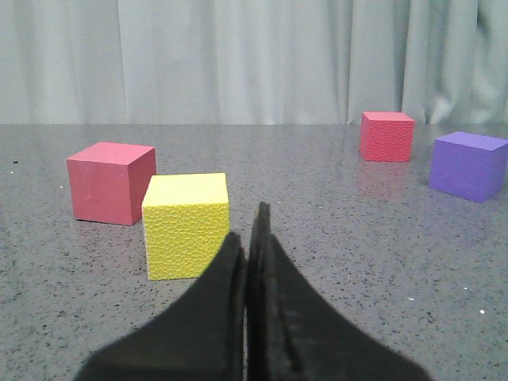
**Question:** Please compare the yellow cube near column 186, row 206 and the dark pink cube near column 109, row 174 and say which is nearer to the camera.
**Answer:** yellow cube

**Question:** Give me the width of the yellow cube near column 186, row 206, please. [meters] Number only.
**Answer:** 0.058

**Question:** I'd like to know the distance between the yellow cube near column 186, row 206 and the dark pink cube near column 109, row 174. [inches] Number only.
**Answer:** 4.7

